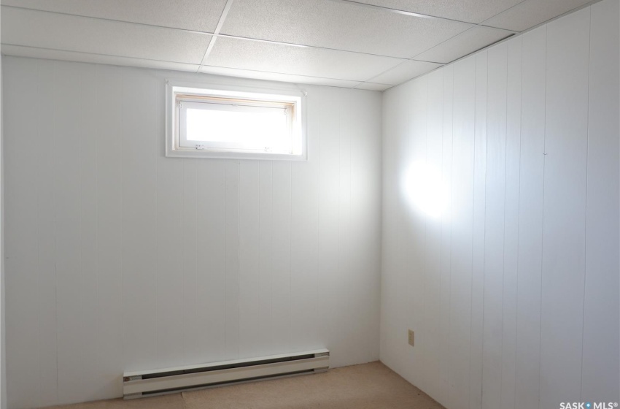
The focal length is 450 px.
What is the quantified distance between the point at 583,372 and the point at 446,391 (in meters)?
1.02

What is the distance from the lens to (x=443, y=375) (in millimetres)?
2863

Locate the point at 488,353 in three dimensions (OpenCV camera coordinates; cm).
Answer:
(99, 82, 250)

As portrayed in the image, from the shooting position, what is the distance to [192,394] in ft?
9.75

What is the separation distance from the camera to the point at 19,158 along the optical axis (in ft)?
8.91

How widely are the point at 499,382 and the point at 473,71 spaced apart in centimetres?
173

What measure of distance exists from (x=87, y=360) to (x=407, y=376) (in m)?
2.16

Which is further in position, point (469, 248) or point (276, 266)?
point (276, 266)

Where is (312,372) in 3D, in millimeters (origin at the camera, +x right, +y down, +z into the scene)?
(19, 1241, 3330)

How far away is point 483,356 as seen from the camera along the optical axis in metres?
2.53

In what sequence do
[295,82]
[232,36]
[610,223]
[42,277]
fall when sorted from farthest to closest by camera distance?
1. [295,82]
2. [42,277]
3. [232,36]
4. [610,223]

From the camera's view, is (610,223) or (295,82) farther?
(295,82)

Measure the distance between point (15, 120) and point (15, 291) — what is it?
40.4 inches

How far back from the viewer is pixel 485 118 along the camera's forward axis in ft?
8.29

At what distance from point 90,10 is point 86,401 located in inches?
91.0

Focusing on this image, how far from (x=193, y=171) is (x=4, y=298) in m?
1.35

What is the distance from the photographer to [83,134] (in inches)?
111

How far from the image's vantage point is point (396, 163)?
338 cm

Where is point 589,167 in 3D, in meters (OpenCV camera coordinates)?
(1.21, -0.16, 1.95)

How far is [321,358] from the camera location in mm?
3344

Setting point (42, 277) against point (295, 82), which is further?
point (295, 82)

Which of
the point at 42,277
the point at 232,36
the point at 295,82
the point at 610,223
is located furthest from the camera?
the point at 295,82

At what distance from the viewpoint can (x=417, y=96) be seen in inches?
123
